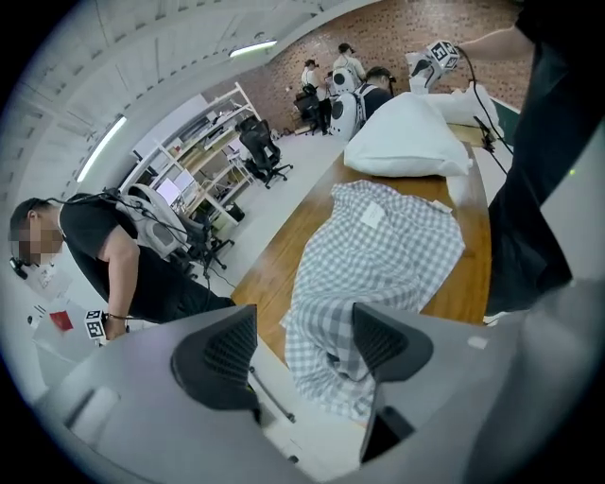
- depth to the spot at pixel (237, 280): 1.4 m
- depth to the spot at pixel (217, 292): 1.4 m
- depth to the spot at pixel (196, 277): 1.7 m
